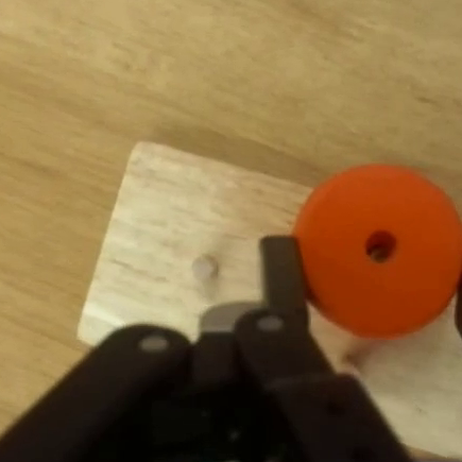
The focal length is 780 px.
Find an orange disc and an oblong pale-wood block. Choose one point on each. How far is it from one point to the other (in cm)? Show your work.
Orange disc: at (378, 234), depth ≈ 16.3 cm
Oblong pale-wood block: at (199, 207), depth ≈ 20.3 cm
Gap across the image ≈ 4.0 cm
Depth gap = 20.3 - 16.3 = 4.0 cm
Total distance = √(gap across the image² + depth gap²) = √(4.0² + 4.0²) = 5.7 cm
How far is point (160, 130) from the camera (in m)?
0.21
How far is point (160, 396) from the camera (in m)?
0.11
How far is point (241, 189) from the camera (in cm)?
20.2
